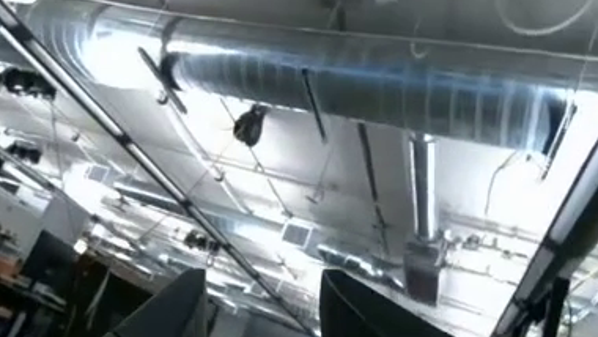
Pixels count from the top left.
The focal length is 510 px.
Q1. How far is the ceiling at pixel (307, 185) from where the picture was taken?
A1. 495.4 cm.

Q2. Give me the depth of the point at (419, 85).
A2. 268.7 cm.

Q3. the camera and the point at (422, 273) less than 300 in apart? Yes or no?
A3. Yes.

